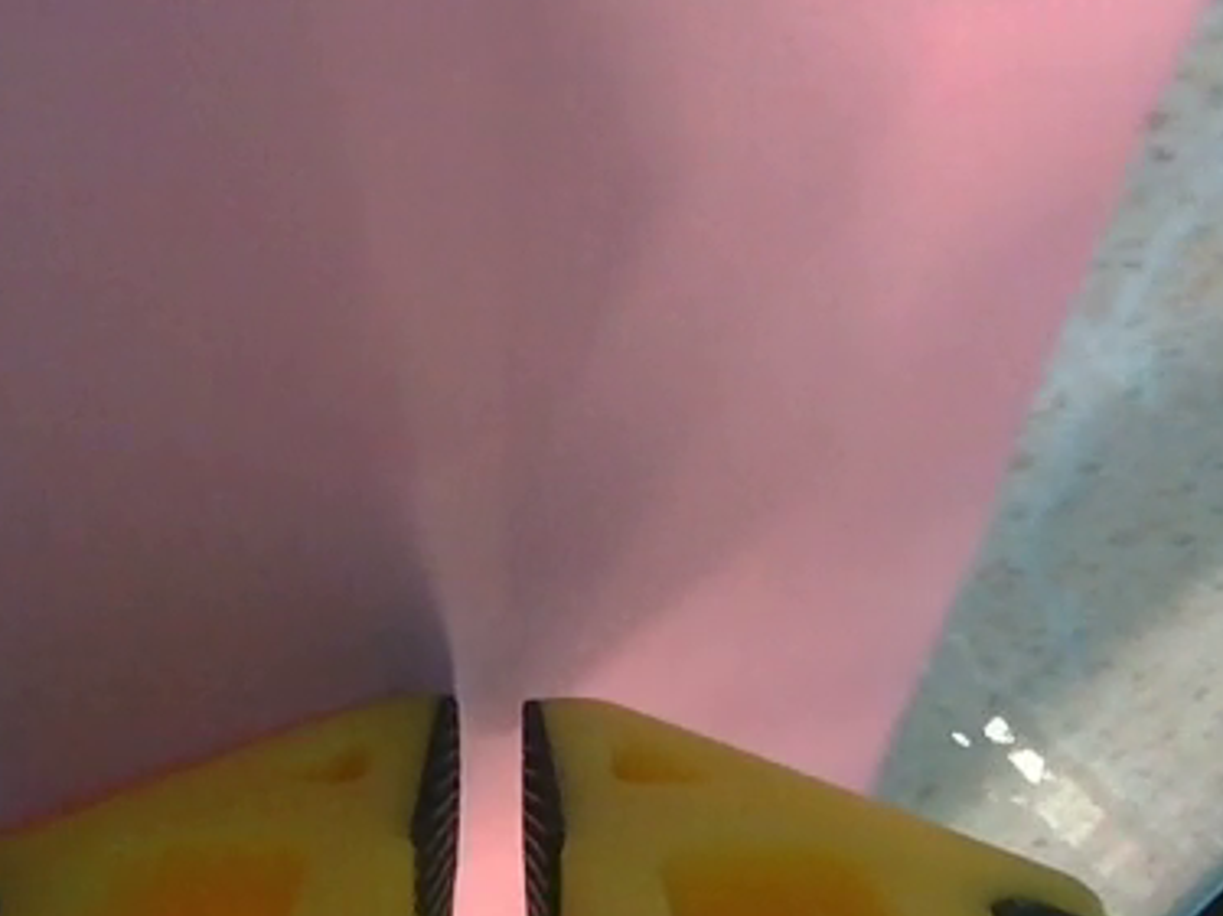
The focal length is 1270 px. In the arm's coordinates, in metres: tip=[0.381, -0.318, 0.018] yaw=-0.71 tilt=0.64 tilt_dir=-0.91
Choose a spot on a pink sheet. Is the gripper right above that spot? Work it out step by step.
Pink sheet: at (92, 308)
Where the gripper would land: (472, 737)
Error right in the picture ≈ -0.021 m
Error up in the picture ≈ 0.048 m
Picture right, in the arm's axes = (cos(yaw), sin(yaw)) = (cos(-0.71), sin(-0.71)) = (0.758, -0.652)
Picture up, in the arm's axes = (-sin(yaw), cos(yaw)) = (0.652, 0.758)
Move = error right · picture right + error up · picture up = -0.021 · (0.758, -0.652) + 0.048 · (0.652, 0.758) = (0.015, 0.050) m
New position = tip + move = (0.381, -0.318) + (0.015, 0.050) = (0.396, -0.268) m
Length of the move = √(0.015² + 0.050²) = 0.052 m
Lined up (within 0.02 m)? 0.052 ≥ 0.02, so no
